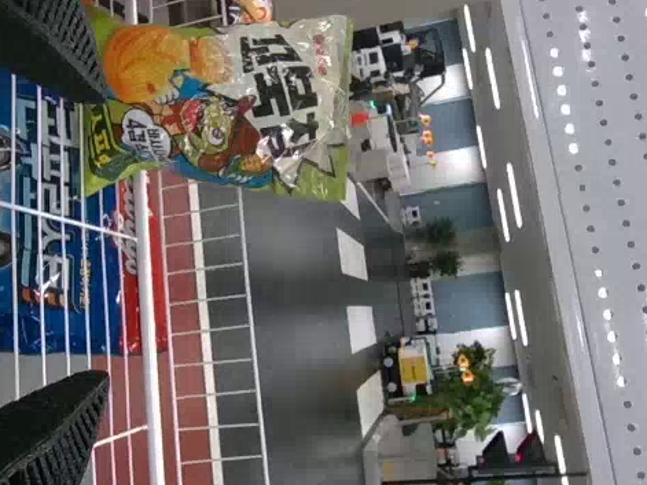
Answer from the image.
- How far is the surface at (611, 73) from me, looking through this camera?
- 0.421 metres
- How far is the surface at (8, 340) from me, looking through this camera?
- 0.433 metres
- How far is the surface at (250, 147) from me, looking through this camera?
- 0.432 metres
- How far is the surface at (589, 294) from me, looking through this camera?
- 0.401 metres
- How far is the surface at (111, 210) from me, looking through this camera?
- 0.479 metres
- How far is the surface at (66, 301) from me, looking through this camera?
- 0.454 metres
